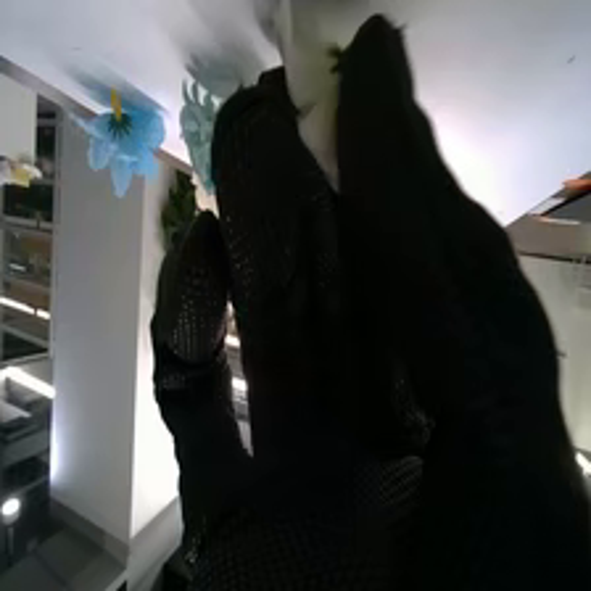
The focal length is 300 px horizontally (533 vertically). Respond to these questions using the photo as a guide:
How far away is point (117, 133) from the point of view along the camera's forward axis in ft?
0.57

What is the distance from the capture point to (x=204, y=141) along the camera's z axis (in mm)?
125

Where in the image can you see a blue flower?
[127,138]

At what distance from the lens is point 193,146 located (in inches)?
5.00

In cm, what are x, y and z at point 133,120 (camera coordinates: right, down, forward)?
(-9.8, -5.8, 17.6)

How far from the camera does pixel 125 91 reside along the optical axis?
165mm

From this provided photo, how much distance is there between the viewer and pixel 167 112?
0.18 metres

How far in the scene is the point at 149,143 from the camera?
6.80 inches

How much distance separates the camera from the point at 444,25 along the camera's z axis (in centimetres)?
8.9

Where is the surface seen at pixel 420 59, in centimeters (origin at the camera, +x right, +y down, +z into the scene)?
(4.2, -4.5, 10.1)

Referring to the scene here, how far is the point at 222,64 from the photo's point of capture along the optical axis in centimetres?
12.8
